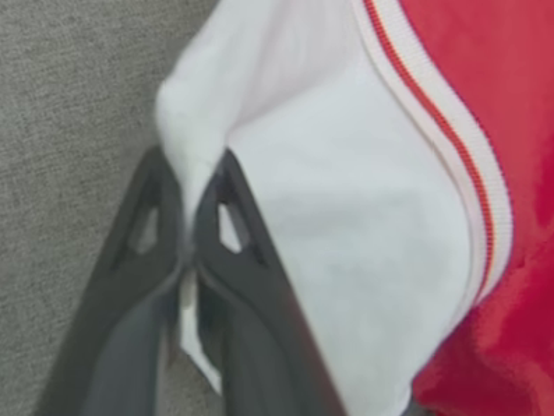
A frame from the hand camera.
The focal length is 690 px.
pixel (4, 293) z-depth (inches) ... 7
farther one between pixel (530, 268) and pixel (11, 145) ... pixel (530, 268)
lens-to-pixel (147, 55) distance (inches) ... 7
